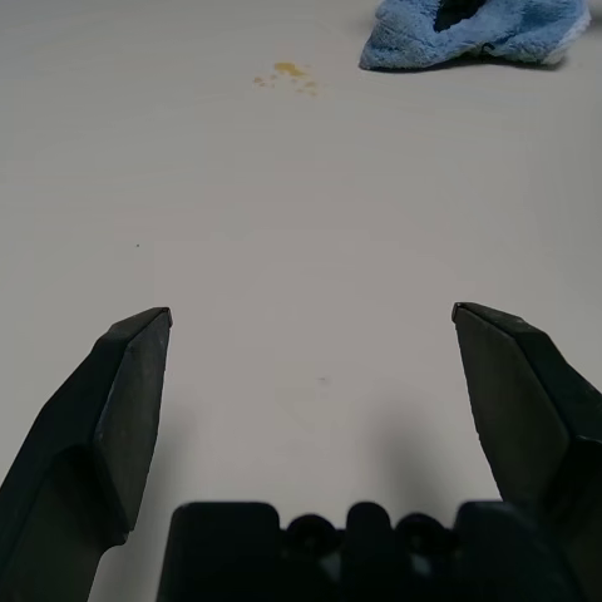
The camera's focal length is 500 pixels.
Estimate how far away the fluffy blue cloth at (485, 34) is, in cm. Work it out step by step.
True size: about 14.9 cm
Edges: (371, 34), (580, 34)
Size in the image = 580 - 371 = 209 px
Distance = focal length * true size / size in the image = 500 * 14.9 / 209 = 35.6 cm
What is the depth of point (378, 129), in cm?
30.5
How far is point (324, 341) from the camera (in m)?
0.193
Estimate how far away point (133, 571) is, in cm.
13.7
